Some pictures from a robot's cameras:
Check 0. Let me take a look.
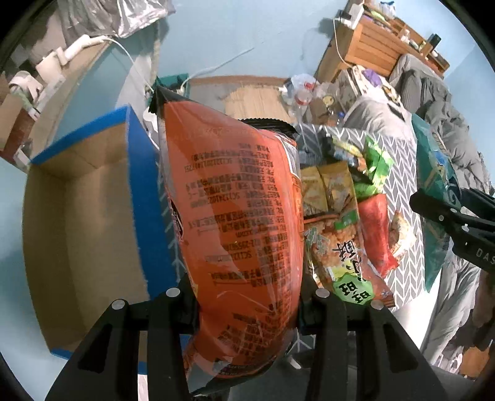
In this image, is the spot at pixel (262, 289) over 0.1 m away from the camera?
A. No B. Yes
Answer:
A
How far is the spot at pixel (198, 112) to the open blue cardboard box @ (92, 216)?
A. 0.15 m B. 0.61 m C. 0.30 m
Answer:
C
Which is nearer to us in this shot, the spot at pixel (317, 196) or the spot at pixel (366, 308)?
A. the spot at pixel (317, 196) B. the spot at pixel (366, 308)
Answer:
B
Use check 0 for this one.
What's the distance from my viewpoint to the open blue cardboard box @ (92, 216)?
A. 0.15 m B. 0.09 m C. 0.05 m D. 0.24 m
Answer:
D
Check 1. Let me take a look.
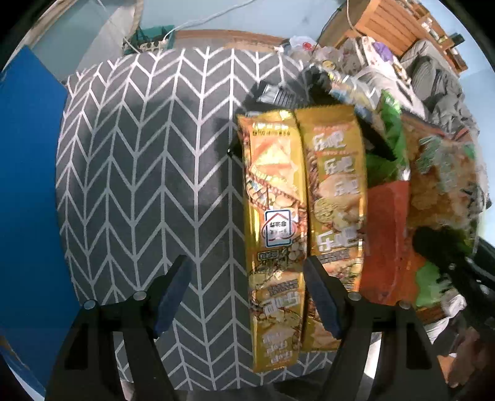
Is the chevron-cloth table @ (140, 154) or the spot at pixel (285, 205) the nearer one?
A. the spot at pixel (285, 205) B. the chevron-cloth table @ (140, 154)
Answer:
A
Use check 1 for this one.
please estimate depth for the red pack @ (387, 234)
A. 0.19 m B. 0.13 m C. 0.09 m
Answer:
B
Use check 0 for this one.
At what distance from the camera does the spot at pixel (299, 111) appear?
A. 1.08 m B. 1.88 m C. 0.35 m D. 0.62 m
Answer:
A
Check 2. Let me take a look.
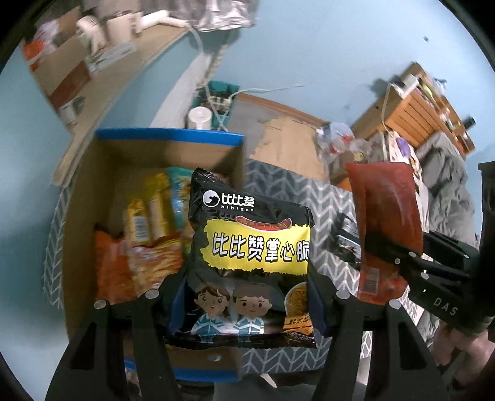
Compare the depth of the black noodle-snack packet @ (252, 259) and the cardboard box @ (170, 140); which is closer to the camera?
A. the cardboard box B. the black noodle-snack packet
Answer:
B
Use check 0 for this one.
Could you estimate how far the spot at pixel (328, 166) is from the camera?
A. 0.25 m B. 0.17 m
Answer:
A
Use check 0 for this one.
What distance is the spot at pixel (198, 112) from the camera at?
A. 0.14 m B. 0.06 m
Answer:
B
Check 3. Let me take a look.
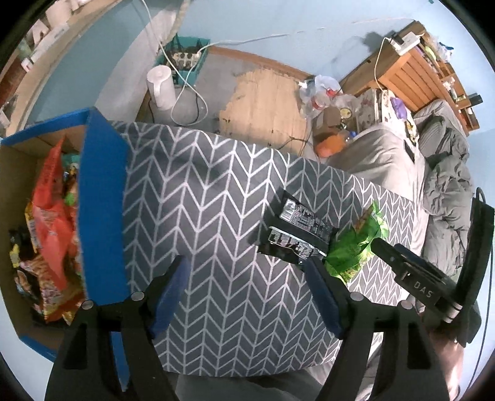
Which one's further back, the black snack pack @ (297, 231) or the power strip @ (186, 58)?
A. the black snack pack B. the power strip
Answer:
B
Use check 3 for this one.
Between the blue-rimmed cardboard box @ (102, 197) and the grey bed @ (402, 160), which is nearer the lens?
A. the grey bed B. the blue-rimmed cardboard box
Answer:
B
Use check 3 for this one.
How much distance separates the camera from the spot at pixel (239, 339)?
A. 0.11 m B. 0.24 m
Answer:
B
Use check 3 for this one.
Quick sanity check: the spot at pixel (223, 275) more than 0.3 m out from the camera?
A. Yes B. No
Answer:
B
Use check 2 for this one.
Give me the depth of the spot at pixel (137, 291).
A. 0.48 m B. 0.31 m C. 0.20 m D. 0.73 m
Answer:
C
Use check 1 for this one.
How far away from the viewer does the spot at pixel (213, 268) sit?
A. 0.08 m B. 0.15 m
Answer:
B
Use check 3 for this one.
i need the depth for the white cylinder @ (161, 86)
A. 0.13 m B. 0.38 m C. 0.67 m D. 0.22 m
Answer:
C
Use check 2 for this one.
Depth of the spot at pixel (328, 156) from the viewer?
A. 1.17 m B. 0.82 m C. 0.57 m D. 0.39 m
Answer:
A
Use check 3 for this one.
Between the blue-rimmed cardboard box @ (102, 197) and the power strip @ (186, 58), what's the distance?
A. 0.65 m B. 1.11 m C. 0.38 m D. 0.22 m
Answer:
B
